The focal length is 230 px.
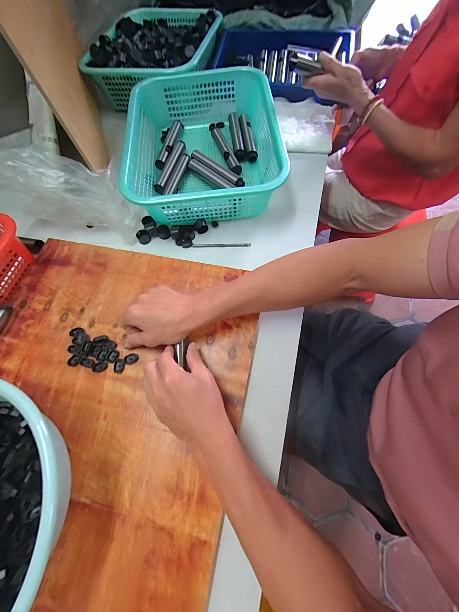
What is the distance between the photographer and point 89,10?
0.603 meters

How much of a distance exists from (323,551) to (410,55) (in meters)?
0.820

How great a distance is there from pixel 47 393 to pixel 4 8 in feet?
1.634

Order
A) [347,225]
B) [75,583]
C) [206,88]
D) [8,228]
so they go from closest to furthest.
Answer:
1. [75,583]
2. [8,228]
3. [206,88]
4. [347,225]

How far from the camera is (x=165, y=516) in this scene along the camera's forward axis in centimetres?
28.9

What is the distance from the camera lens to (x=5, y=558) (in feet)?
0.830

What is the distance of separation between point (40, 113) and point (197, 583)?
0.777 metres

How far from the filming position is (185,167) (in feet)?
1.710

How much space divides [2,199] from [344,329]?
731 millimetres

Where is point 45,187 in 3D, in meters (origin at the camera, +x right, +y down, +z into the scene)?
(-0.321, -0.207, 0.404)

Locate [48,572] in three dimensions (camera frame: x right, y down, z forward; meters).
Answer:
(-0.216, 0.318, 0.276)

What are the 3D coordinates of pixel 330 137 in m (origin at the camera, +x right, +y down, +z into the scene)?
(0.233, -0.390, 0.536)

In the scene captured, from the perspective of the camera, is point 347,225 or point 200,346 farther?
point 347,225

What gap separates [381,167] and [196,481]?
72.9 centimetres

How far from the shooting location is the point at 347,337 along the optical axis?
1.622 ft

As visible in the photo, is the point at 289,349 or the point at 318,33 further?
the point at 318,33

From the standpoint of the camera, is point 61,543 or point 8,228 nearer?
point 61,543

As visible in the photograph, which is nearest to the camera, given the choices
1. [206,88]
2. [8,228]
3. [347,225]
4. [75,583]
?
[75,583]

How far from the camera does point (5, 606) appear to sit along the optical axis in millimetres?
236

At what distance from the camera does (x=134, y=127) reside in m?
0.477

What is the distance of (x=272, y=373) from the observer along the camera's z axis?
1.213 feet

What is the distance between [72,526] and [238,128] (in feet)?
2.596

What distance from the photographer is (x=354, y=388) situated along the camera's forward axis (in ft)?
1.376
